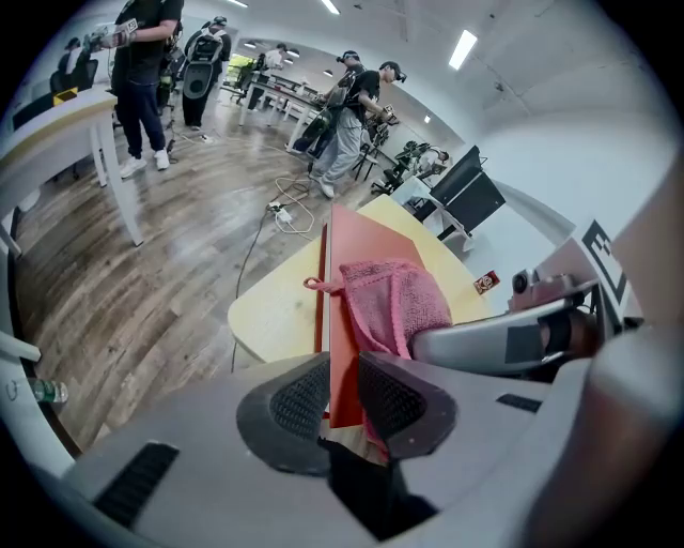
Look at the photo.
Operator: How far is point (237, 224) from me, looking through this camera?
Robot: 3.2 ft
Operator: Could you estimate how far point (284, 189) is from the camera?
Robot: 4.7 ft
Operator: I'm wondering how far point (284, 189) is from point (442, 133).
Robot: 13.9 ft
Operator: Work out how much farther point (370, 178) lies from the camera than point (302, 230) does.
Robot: 6.0 ft
